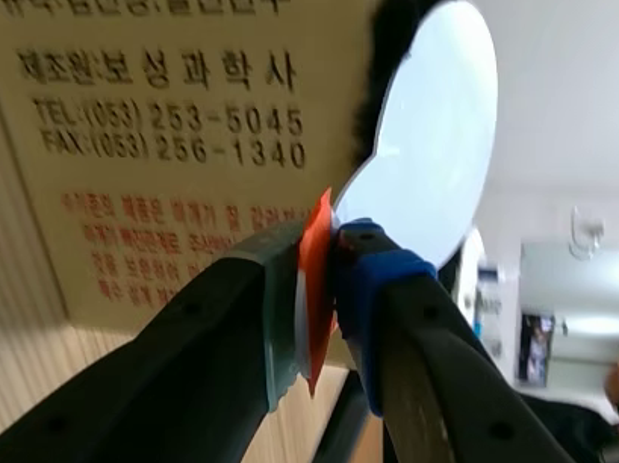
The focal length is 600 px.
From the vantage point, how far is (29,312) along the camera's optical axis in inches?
7.51

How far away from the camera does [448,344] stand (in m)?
0.080

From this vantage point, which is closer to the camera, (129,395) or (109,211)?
(129,395)

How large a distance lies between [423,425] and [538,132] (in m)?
2.047

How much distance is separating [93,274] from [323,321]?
0.286 ft

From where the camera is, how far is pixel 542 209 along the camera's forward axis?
94.13 inches

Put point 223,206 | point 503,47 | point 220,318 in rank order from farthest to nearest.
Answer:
point 503,47
point 223,206
point 220,318

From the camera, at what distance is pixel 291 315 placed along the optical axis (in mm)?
111

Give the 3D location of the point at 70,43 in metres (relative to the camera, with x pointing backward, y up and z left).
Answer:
(-0.143, 0.044, 0.055)

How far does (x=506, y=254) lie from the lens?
2.419 meters

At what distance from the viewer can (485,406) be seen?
0.225 ft

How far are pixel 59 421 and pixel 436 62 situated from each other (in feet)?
0.338

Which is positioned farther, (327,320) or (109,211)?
(109,211)

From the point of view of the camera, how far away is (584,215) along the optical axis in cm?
232.3

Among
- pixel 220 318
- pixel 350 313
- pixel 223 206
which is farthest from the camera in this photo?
pixel 223 206

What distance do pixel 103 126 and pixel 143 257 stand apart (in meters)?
0.037

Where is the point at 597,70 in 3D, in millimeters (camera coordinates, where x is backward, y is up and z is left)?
(-1550, 449, -796)

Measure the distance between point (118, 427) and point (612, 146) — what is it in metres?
2.140

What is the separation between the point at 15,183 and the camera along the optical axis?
0.176 meters

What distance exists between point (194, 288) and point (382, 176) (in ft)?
0.179

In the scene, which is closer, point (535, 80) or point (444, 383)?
point (444, 383)

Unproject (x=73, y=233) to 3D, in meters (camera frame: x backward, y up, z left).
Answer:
(-0.173, -0.001, 0.065)

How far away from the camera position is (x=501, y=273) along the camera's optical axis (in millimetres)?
2404
